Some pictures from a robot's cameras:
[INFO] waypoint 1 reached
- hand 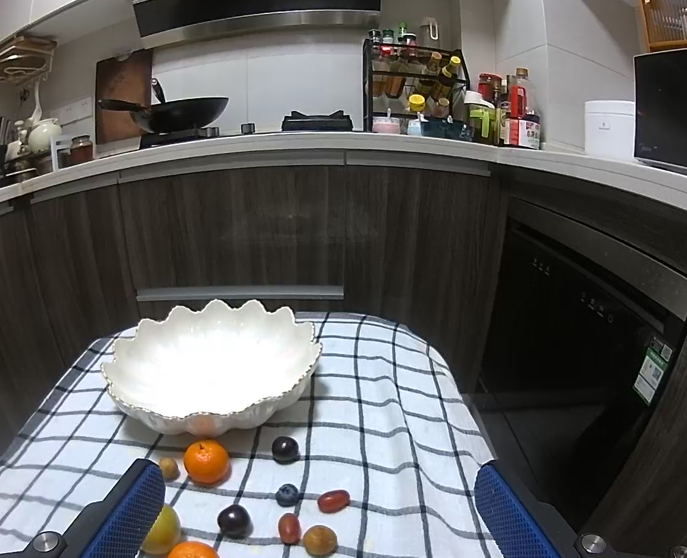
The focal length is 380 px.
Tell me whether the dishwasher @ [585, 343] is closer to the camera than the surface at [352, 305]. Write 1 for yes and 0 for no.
1
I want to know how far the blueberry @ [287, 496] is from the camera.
Close to 29.7 cm.
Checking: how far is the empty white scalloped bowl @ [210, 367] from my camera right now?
Roughly 51.7 cm.
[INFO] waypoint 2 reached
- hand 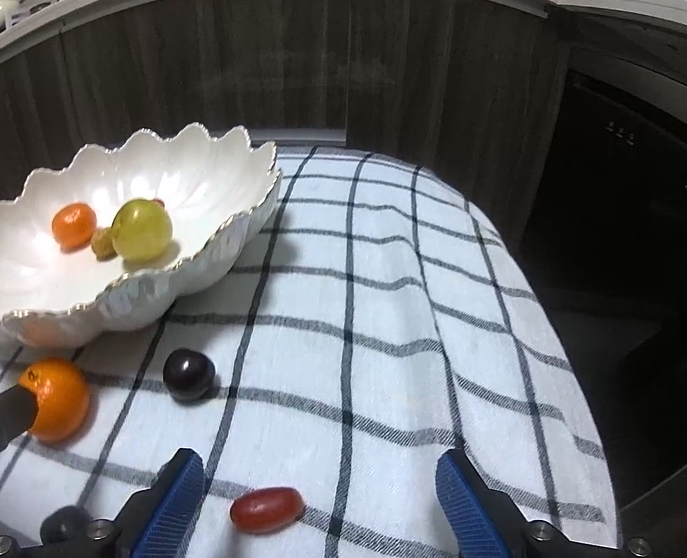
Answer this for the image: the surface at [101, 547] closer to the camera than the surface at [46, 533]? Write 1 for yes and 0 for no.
1
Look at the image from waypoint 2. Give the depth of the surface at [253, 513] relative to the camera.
Estimated at 12.4 cm.
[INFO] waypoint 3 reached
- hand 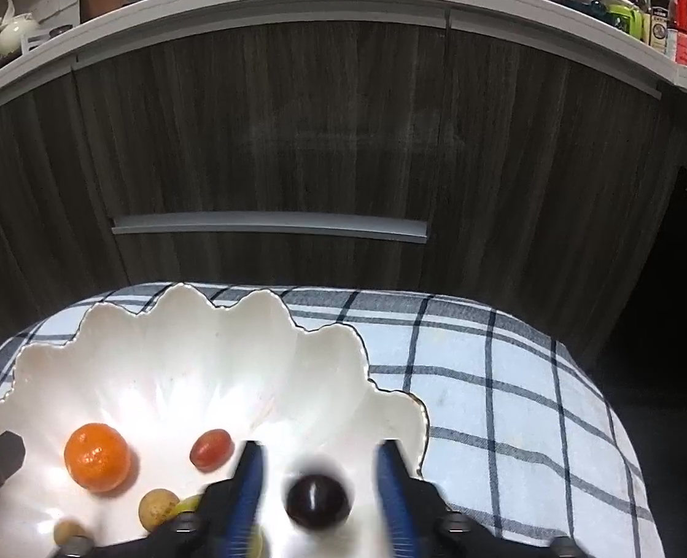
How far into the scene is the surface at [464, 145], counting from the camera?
About 51.1 cm.
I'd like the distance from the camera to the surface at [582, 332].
66.3 cm from the camera.
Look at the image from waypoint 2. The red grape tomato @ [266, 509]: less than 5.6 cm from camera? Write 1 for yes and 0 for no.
0
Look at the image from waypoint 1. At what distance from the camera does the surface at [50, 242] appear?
Estimated at 88.6 cm.
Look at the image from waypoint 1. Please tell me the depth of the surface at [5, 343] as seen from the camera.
Its depth is about 75.3 cm.
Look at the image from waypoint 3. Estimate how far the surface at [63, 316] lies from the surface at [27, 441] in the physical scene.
roughly 18.3 cm
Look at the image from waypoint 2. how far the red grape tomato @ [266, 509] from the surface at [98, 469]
roughly 9.4 cm
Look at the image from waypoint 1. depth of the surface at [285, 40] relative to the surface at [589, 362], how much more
Just about 69.3 cm.
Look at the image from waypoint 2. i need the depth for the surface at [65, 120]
Somewhere near 63.8 cm.
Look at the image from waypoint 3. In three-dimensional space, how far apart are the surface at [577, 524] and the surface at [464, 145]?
Straight line: 48.7 cm.
